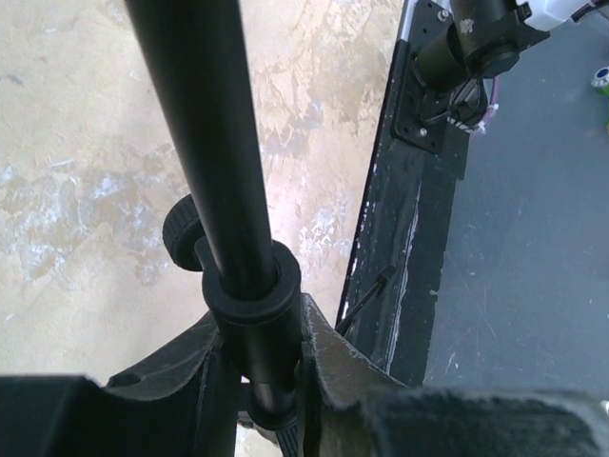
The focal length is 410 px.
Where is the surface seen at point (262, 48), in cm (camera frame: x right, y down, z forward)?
(-4.4, -18.5, 41.9)

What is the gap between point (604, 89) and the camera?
646 millimetres

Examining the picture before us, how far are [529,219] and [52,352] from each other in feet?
1.826

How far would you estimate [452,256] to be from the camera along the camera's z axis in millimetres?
479

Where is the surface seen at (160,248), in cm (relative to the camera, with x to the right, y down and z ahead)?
(-12.4, 1.7, 34.6)

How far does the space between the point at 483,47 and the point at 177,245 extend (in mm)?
396

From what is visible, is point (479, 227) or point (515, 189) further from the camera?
point (515, 189)

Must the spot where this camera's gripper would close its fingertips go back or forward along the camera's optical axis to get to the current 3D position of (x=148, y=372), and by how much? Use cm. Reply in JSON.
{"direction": "back", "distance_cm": 7.3}

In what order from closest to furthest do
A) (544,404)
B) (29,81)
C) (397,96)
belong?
1. (544,404)
2. (29,81)
3. (397,96)

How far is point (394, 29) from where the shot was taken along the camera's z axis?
50.4cm

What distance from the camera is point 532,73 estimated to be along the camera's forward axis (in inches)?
23.48

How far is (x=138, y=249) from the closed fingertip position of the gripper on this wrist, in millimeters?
229

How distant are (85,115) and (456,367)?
1.472ft

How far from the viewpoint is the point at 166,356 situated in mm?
82

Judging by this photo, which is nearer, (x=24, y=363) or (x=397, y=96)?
(x=24, y=363)

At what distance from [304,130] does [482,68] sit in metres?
0.184

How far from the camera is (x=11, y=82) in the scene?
1.036ft

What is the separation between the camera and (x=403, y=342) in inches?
16.98

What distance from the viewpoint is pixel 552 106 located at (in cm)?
60.5

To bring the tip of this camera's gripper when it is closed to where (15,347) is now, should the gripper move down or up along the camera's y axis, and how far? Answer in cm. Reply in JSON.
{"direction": "down", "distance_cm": 6.2}

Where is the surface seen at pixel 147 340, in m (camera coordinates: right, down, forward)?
(-0.129, 0.092, 0.331)

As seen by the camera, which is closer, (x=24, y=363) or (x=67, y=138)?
(x=24, y=363)

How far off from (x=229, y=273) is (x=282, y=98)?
377 mm

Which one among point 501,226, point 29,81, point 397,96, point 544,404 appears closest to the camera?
point 544,404

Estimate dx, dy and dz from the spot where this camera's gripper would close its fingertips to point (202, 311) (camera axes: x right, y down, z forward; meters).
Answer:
(-0.077, 0.047, 0.206)

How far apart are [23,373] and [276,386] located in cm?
31.2

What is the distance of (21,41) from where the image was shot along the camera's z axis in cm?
32.3
